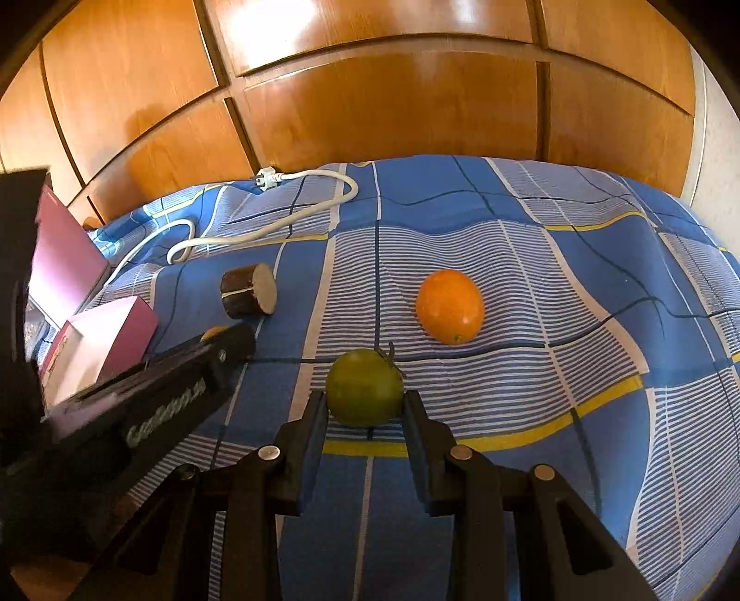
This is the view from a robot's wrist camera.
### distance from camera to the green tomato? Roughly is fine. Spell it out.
ten centimetres

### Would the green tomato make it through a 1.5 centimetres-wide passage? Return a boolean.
false

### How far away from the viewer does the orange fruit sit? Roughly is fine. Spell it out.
thirteen centimetres

